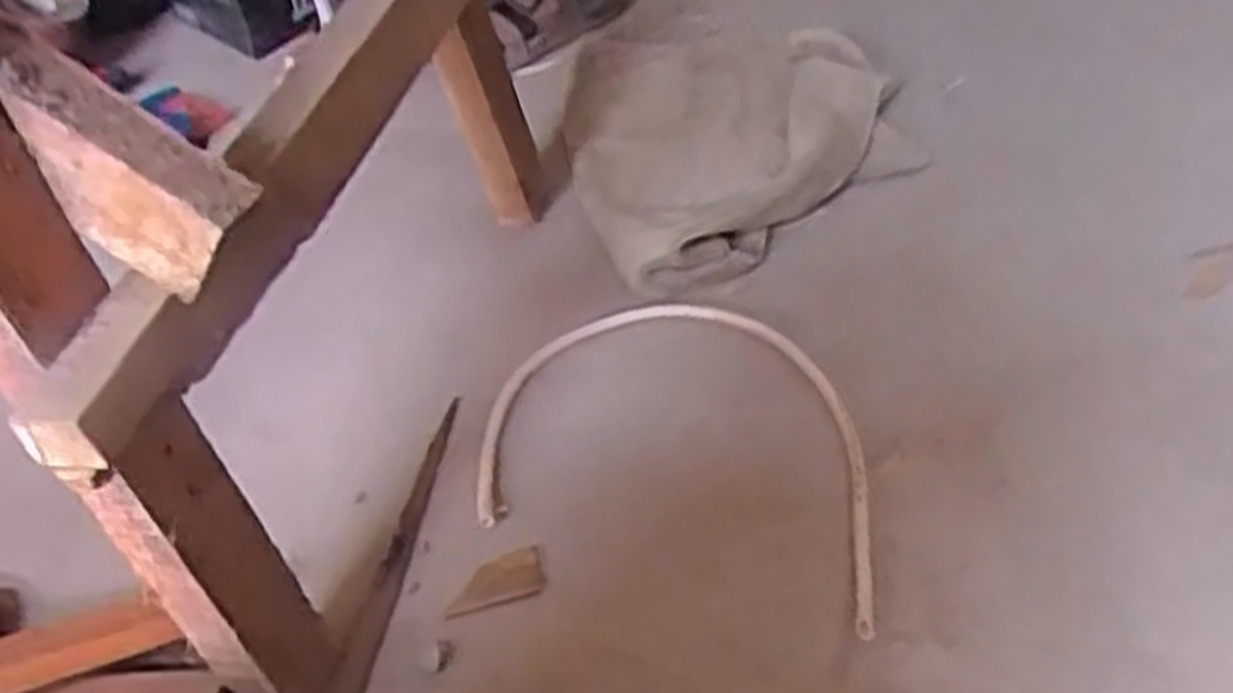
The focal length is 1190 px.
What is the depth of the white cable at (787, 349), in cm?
90.5
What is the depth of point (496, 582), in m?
0.829
